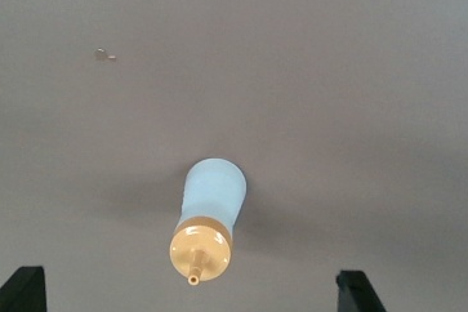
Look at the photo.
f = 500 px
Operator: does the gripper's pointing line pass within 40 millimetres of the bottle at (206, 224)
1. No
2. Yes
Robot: 1.
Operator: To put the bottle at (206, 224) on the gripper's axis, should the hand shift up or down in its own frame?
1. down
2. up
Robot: 1.
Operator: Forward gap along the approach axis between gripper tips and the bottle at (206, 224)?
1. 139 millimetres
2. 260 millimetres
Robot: 2.
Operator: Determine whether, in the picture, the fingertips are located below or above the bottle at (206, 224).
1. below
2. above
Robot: 1.
